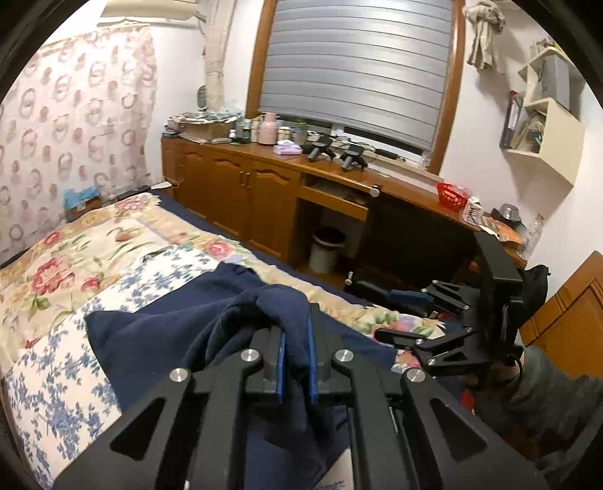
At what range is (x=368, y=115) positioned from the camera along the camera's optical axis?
50.64 inches

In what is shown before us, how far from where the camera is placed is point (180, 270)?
385mm

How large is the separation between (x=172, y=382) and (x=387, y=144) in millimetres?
1600

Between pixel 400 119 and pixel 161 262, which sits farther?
pixel 400 119

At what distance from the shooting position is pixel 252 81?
4.778 ft

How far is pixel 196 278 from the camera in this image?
36.3 centimetres

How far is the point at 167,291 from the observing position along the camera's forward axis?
0.340 m

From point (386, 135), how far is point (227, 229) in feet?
4.356

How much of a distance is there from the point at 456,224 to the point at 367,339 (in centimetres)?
56.4

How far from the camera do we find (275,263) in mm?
892

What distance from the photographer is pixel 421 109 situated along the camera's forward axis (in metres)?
1.088

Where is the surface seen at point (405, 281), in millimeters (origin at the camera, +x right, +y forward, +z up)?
(426, 853, -122)

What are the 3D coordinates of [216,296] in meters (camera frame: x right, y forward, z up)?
(-0.127, 0.337, -0.070)

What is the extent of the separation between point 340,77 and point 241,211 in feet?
3.867

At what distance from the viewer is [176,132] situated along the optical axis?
5.129 ft

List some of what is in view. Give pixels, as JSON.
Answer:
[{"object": "floral bedspread", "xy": [75, 264]}, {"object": "navy garment", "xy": [241, 313]}]

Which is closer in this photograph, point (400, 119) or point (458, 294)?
point (458, 294)

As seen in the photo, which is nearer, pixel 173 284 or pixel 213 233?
pixel 173 284
